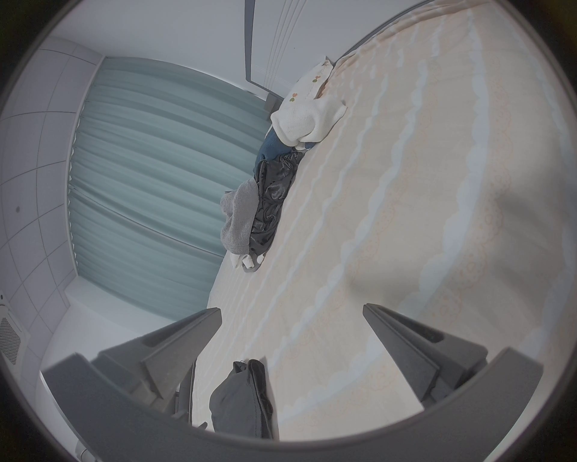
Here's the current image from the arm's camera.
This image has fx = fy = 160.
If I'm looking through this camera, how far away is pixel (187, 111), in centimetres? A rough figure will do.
106 cm.
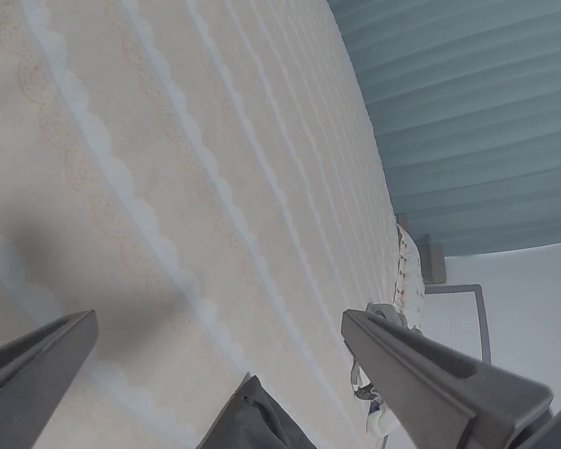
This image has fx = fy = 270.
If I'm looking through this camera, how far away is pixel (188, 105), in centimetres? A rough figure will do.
19 cm.
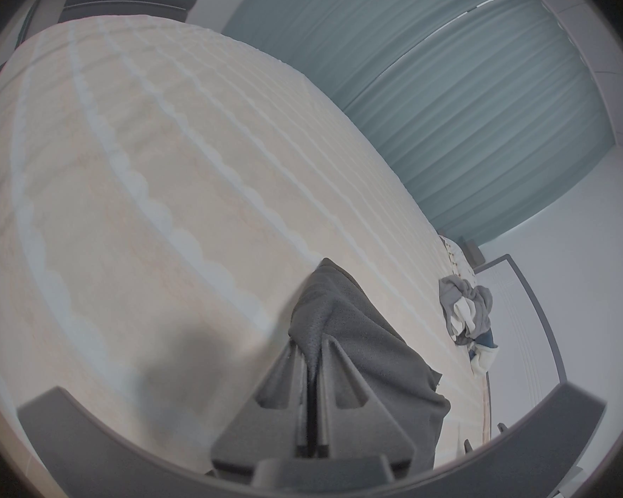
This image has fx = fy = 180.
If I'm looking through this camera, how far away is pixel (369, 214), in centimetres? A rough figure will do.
33 cm.
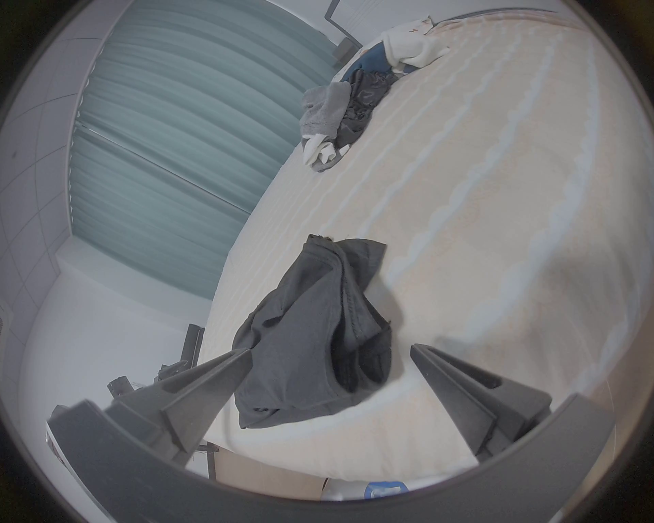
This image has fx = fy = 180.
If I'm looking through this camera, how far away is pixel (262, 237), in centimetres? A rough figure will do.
61 cm.
